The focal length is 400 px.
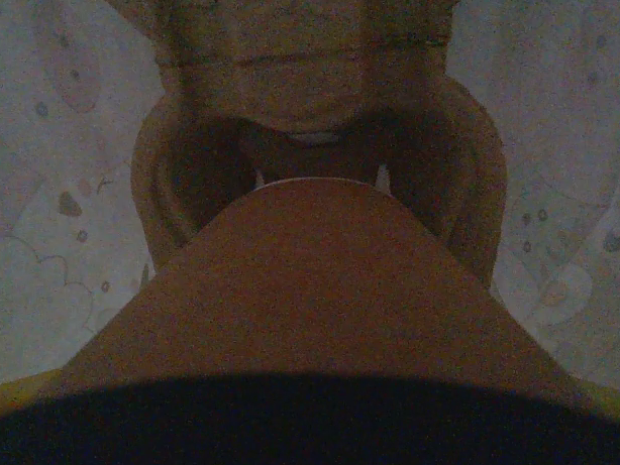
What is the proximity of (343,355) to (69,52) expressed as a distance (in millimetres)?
147

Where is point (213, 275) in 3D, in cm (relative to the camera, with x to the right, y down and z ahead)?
(-1.6, 0.7, 6.7)

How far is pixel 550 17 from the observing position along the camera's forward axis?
122 millimetres

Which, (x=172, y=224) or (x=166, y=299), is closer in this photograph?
(x=166, y=299)

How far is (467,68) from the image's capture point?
13.1cm

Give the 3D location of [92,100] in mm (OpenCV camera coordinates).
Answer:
(-81, -49, 145)

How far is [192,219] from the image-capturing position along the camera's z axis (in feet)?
0.41

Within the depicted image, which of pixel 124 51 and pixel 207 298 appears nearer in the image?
pixel 207 298

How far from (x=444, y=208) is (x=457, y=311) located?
54mm

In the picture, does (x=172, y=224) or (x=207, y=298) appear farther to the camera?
(x=172, y=224)

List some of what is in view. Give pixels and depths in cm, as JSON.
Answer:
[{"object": "takeout coffee", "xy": [306, 293], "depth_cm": 6.0}, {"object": "pulp cup holder", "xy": [468, 202], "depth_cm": 10.6}]

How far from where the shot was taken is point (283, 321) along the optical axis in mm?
54

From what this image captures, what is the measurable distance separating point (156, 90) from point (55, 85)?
0.04 m

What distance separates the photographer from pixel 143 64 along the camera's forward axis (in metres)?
0.14

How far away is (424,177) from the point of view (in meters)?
0.12

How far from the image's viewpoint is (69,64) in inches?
5.45

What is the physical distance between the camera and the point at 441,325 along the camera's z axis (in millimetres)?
57

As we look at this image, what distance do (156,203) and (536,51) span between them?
0.424 feet
